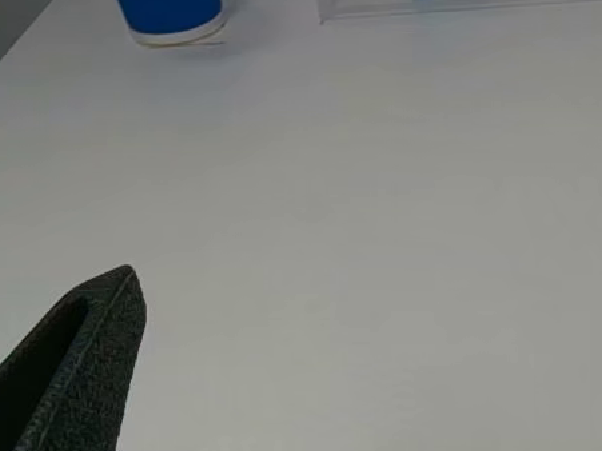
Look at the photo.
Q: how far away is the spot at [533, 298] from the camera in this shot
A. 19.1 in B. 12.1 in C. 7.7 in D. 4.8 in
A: B
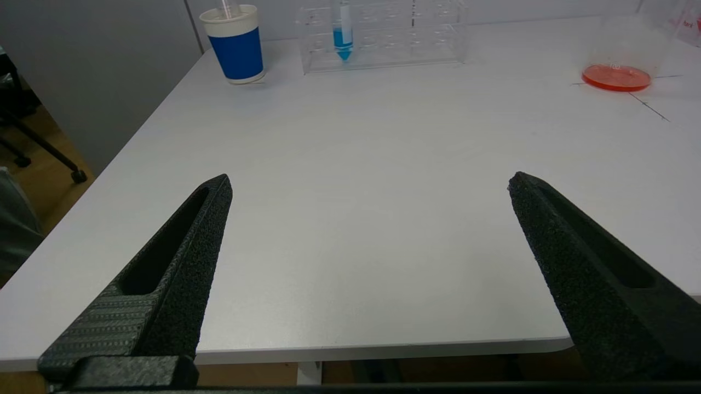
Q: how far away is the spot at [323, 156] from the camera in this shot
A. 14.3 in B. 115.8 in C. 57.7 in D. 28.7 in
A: A
